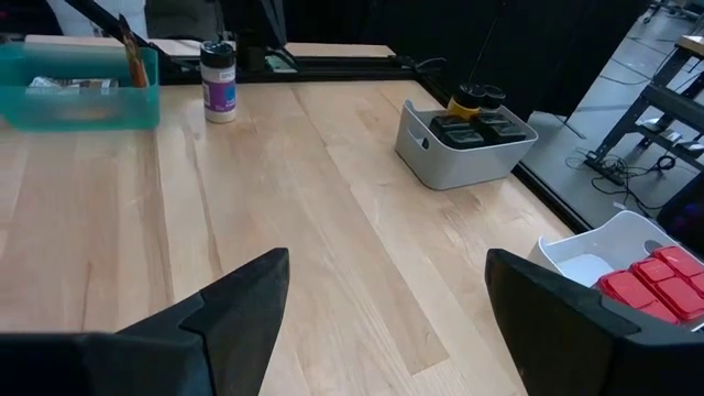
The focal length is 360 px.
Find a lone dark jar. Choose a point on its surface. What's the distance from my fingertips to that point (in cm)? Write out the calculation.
Where the fingertips would meet: at (389, 260), depth ≈ 10.9 cm
Lone dark jar: at (220, 80), depth ≈ 51.1 cm
Forward = object depth - fingertip depth = 51.1 - 10.9 = 40.2 cm
Right of the fingertips ≈ -20.4 cm
Down from the fingertips ≈ -19.0 cm
Straight-line distance = sqrt(forward^2 + right^2 + down^2) = sqrt(40.2^2 + (-20.4)^2 + (-19.0)^2) = 48.9 cm
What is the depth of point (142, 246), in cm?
37.5
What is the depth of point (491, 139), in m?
0.539
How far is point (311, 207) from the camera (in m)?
0.466
